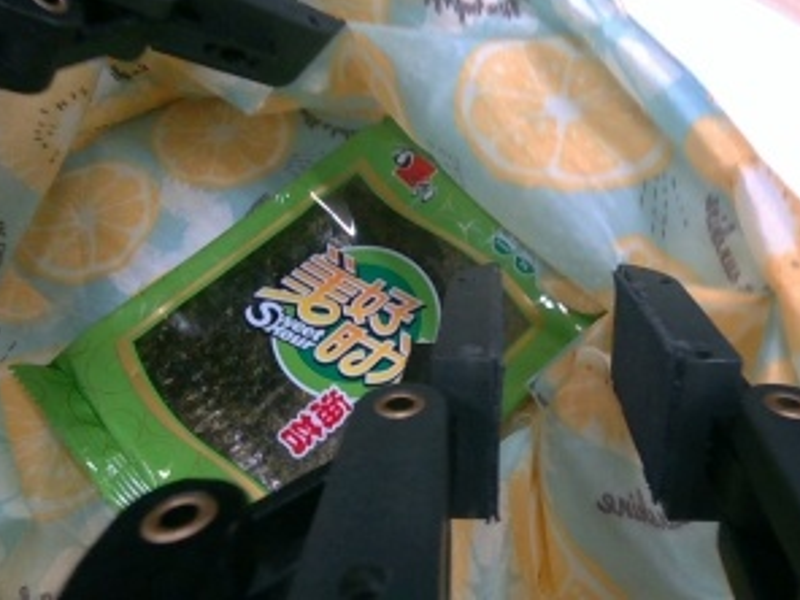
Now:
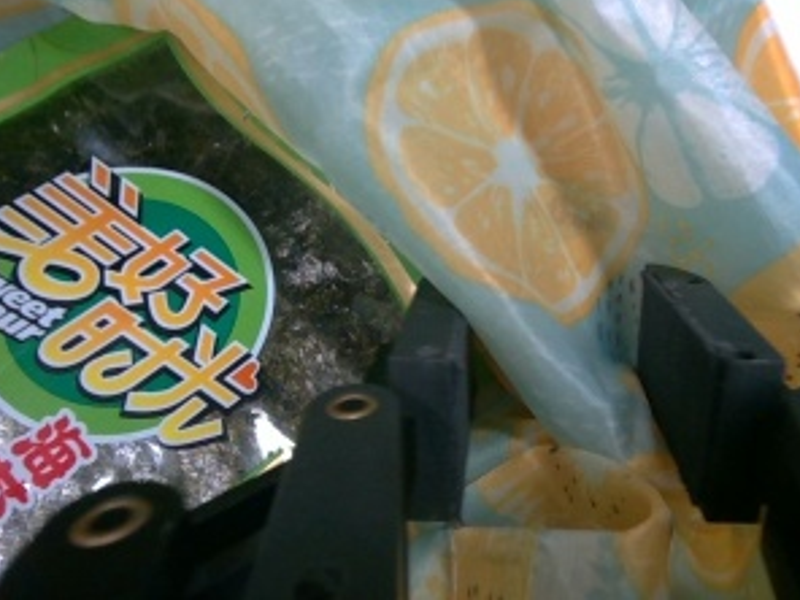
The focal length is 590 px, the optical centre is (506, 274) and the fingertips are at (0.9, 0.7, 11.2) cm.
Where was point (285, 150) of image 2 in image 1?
[434, 225]
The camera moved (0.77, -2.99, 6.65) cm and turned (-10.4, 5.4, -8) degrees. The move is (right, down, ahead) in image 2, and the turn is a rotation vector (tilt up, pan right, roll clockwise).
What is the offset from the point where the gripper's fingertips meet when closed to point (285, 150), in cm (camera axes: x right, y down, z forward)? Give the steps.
Same point in image 1: (434, 225)
Lens distortion: small
Corrected for the turn = (434, 225) rotated by (10.4, -5.4, 8) degrees = (389, 99)
Parallax in x = 389 - 285 = 104 px
Pixels from centre = 389 - 506 = -117 px
Depth = (focal length * move right - pixels from centre * move ahead) / parallax = (590 * 0.77 - (-117) * 6.65) / 104 = (454.3 - (-778.05)) / 104 = 1232.35 / 104 = 11.8 cm
Right of the camera = (x - centre x) * depth / focal length = (285 - 506) * 11.8 / 590 = -4.4 cm
Down from the camera = (y - centre y) * depth / focal length = (150 - 274) * 11.8 / 590 = -2.5 cm
Offset = (right, down, depth) - fingertips = (-4.4, -2.5, 11.8) - (0.9, 0.7, 11.2) = (-5.3, -3.2, 0.6) cm
Between the fingers? no
